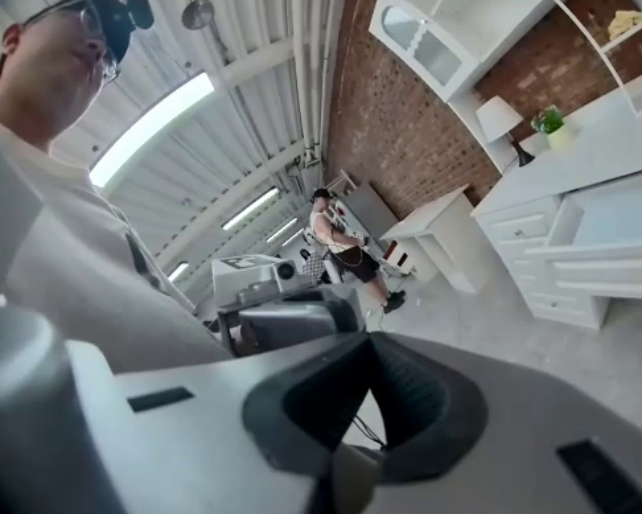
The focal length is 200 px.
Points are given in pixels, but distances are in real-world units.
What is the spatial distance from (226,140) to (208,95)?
970 mm

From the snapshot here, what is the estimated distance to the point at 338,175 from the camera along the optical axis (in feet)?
12.378

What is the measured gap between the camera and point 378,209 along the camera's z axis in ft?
9.192

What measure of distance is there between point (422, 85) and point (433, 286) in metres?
1.930

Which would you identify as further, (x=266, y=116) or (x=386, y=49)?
(x=266, y=116)

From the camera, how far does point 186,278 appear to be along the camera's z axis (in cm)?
475.0

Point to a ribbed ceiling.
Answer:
[256, 15]

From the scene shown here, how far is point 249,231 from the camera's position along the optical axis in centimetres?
514.0

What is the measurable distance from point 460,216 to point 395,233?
2.522ft

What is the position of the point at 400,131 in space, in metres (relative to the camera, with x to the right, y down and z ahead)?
(0.709, -1.188, 1.550)

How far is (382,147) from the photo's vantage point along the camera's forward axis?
6.497ft

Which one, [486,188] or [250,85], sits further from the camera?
[250,85]

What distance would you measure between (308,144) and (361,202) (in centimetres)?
123.4

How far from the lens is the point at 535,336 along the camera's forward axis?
643 millimetres

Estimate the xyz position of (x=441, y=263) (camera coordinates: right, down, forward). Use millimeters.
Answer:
(1040, 77, 1530)

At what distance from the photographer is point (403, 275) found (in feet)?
9.205

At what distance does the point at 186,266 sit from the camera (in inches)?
140.96
